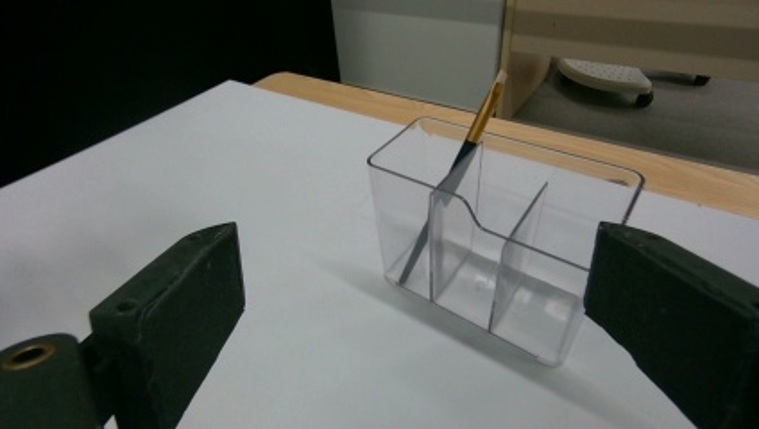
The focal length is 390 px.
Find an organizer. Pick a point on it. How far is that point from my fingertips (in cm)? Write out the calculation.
Where the fingertips would meet: at (409, 236), depth ≈ 11.2 cm
Organizer: at (498, 215), depth ≈ 24.8 cm
Forward = object depth - fingertip depth = 24.8 - 11.2 = 13.6 cm
Right of the fingertips ≈ 6.7 cm
Down from the fingertips ≈ -0.6 cm
Straight-line distance = sqrt(forward^2 + right^2 + down^2) = sqrt(13.6^2 + 6.7^2 + (-0.6)^2) = 15.2 cm
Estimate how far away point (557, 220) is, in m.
0.226
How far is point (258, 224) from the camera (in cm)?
33.9
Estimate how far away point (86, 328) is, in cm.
27.1
